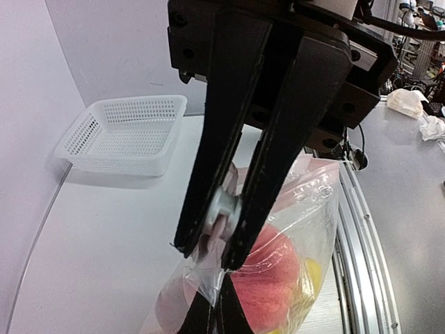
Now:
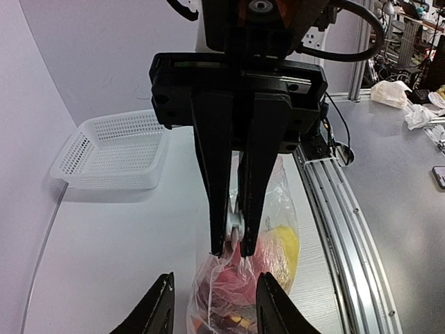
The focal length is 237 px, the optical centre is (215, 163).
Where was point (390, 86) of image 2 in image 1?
[407, 95]
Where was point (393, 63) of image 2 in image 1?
[408, 74]
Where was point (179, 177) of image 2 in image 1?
[187, 167]
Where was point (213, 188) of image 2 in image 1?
moved
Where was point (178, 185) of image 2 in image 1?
[186, 175]
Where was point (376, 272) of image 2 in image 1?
[382, 281]
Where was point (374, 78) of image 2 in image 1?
[388, 87]
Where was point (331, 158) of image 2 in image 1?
[344, 161]
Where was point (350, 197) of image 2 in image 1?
[361, 203]
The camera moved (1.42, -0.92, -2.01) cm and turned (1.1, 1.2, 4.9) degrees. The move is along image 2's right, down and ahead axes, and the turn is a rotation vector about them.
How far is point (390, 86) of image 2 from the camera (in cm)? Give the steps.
In image 1: (407, 95)
Lens distortion: too large to triangulate
Depth by eye: about 69.0 cm
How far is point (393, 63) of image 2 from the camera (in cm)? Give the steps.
In image 1: (408, 74)
Lens distortion: too large to triangulate
Depth by eye: about 208.7 cm
